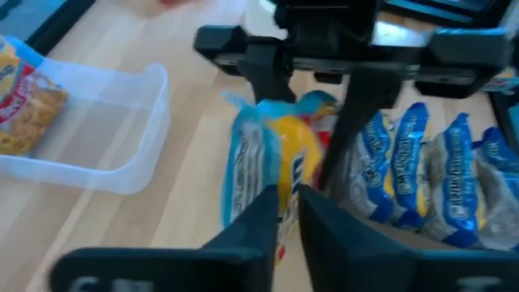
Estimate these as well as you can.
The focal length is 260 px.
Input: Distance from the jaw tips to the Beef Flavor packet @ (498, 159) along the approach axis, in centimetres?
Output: 14.3 centimetres in the pointing direction.
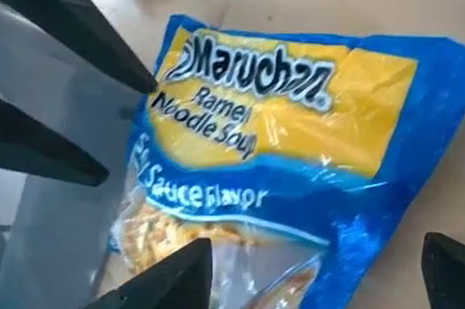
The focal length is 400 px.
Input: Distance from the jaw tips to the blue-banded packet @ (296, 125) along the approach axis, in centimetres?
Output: 1.3 centimetres in the pointing direction.
